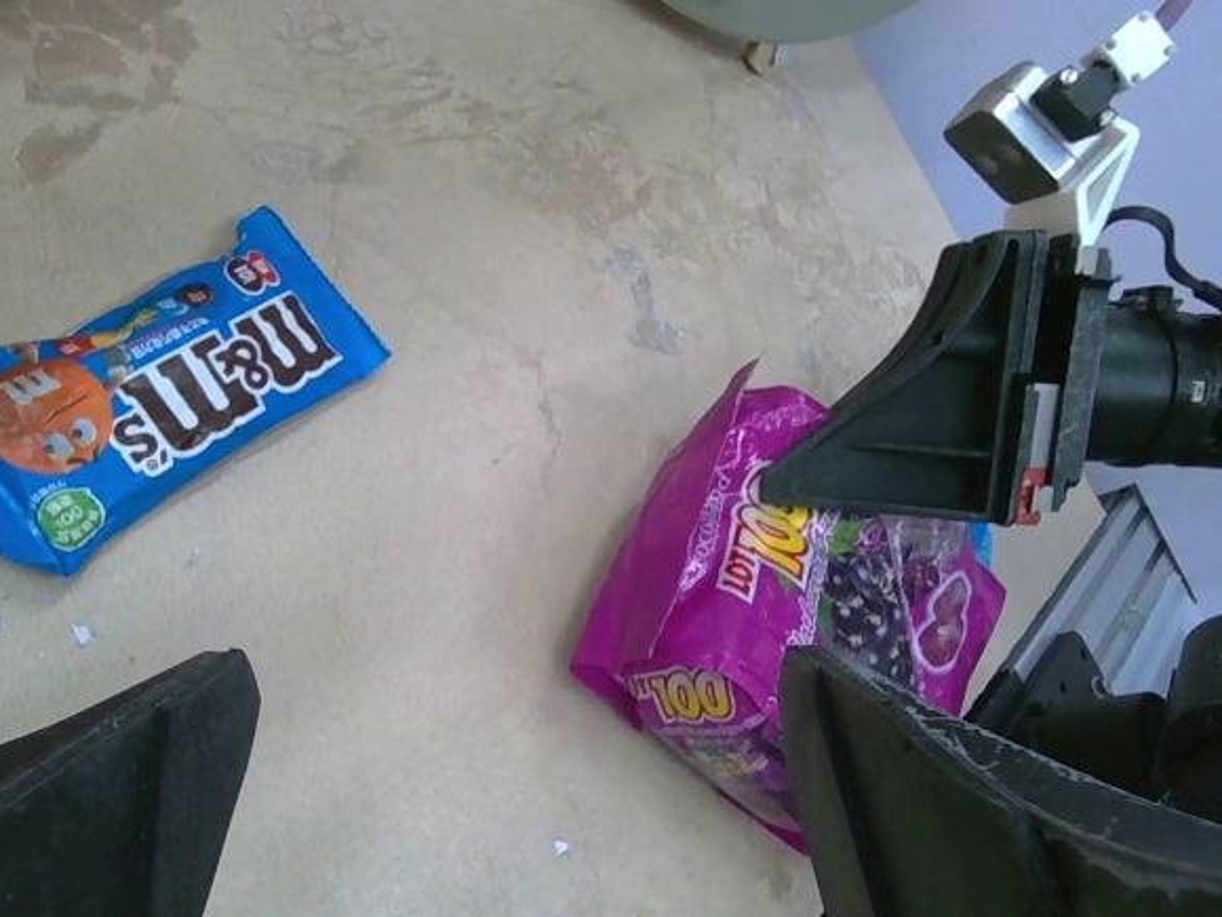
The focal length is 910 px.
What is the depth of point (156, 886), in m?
0.112
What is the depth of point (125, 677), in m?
0.244
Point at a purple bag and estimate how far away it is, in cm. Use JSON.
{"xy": [746, 578], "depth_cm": 30.0}
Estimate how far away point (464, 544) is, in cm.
32.1
